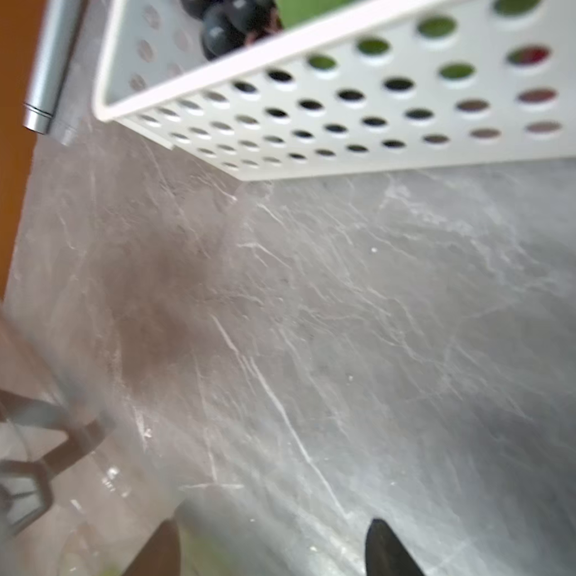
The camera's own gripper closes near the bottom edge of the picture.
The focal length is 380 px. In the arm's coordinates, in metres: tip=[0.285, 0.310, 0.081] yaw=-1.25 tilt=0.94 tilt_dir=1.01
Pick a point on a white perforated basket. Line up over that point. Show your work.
White perforated basket: pixel (455, 82)
Where the gripper would land: (388, 497)
Offset right in the image ≈ 0.048 m
Offset up in the image ≈ 0.110 m
Image right, in the arm's axes = (cos(yaw), sin(yaw)) = (cos(-1.25), sin(-1.25)) = (0.315, -0.949)
Image up, in the arm's axes = (-sin(yaw), cos(yaw)) = (0.949, 0.315)
Move = offset right * image right + offset up * image up = 0.048 * (0.315, -0.949) + 0.110 * (0.949, 0.315) = (0.120, -0.011) m
Target = tip + move = (0.285, 0.310) + (0.120, -0.011) = (0.405, 0.299) m
Length of the move = sqrt(0.120^2 + (-0.011)^2) = 0.121 m
Lined up before the move (within 0.02 m)? 0.121 >= 0.02, so no
